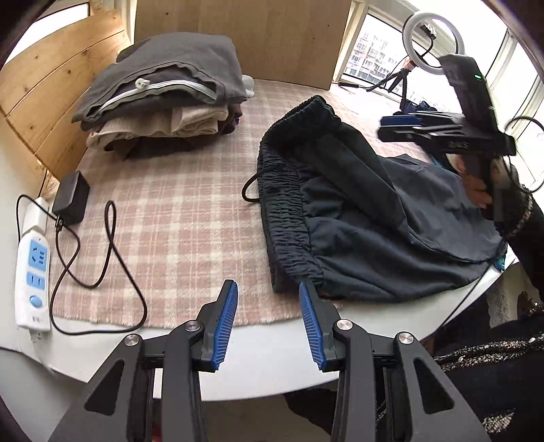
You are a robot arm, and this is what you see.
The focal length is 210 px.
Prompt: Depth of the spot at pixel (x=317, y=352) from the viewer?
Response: 0.068 metres.

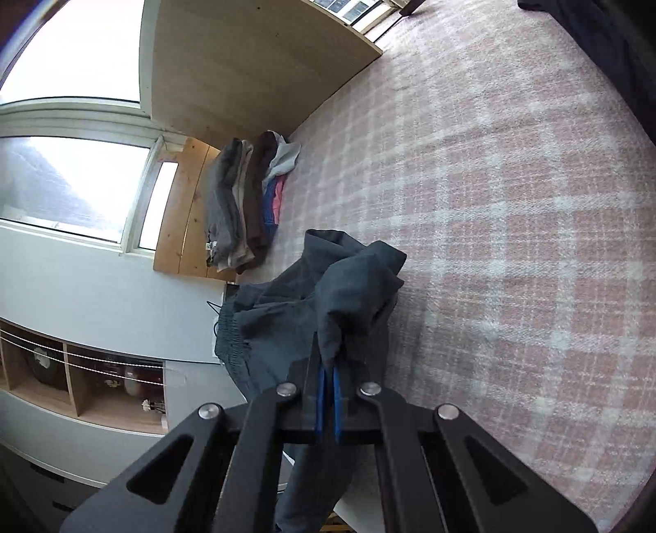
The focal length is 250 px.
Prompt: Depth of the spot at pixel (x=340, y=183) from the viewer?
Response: 0.326 metres.

